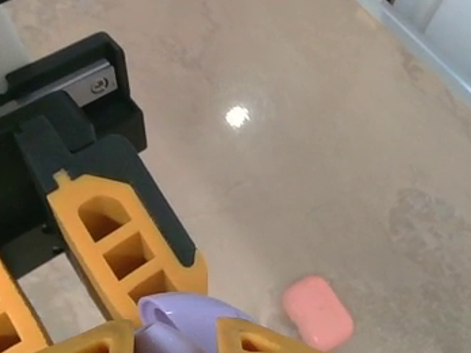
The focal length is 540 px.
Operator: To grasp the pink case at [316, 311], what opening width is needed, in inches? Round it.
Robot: About 2 in
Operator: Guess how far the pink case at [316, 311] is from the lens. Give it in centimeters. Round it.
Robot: About 44 cm
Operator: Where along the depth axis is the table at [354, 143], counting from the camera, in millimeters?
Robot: About 570 mm
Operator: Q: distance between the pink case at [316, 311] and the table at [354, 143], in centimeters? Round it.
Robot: About 20 cm
